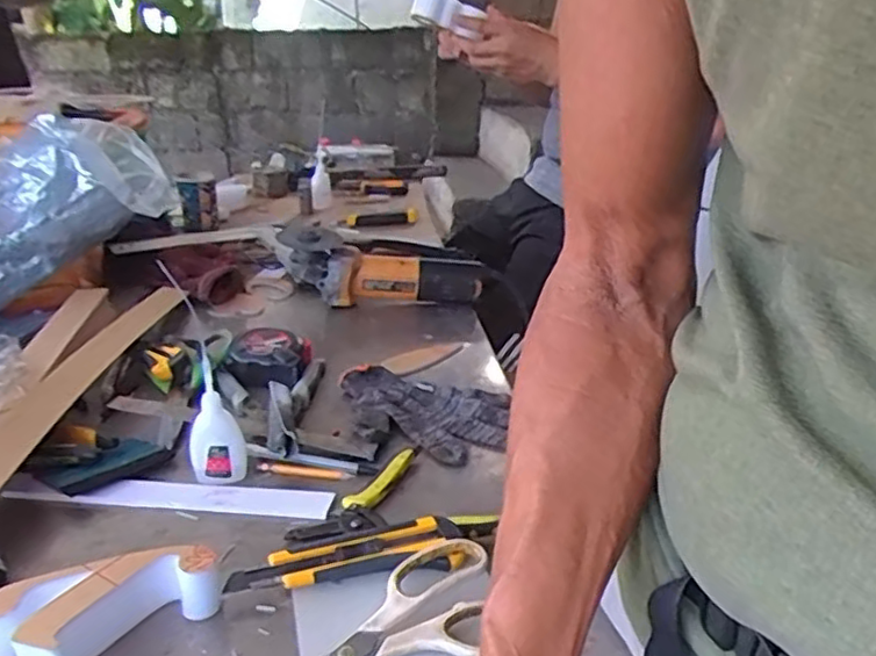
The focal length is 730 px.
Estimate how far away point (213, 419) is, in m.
0.588
